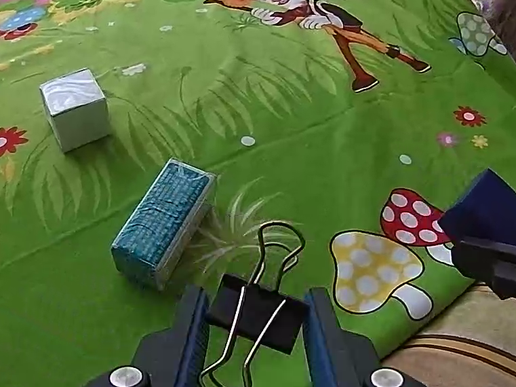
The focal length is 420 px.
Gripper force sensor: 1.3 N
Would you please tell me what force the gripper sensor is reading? The gripper force sensor is reading 1.3 N.
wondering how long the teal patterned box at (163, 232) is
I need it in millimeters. 74 mm
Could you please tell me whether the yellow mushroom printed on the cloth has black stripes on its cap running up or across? Neither; its cap has pale spots.
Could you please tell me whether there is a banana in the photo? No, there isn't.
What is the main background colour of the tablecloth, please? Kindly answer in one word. Green
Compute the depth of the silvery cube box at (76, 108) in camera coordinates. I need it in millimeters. 257 mm
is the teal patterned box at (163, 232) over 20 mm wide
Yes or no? Yes
